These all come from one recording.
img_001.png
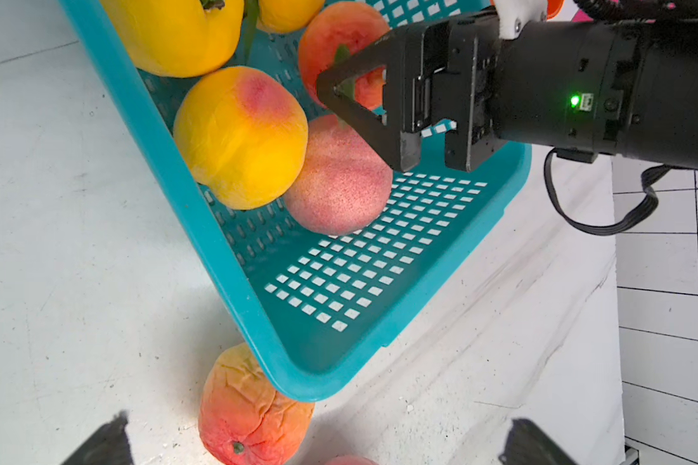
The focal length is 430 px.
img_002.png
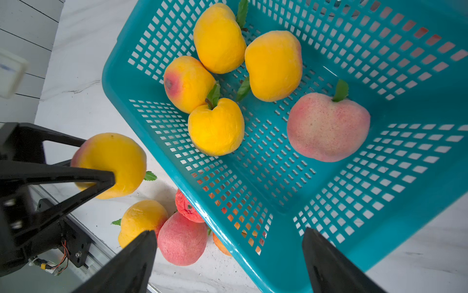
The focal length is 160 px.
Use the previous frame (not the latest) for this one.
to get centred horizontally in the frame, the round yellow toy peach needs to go right.
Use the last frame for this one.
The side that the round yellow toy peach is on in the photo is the left.
